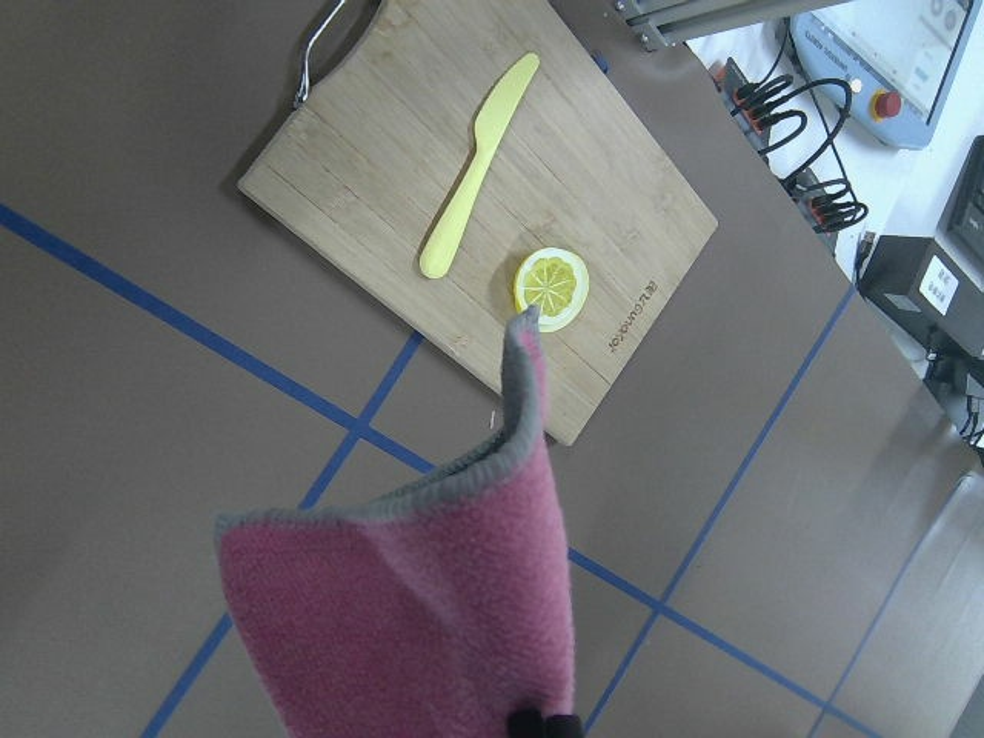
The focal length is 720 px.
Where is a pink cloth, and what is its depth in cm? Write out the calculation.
Position in the image: (408, 614)
Edges: (221, 562), (561, 518)
Apparent size = √((561 - 221)² + (562 - 518)²) = 343 px
True size ≈ 8.6 cm
Depth = focal length · true size / apparent size = 720 · 8.6 / 343 = 18.1 cm
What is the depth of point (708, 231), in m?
0.629
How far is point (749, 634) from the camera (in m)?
0.810
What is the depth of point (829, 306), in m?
0.758
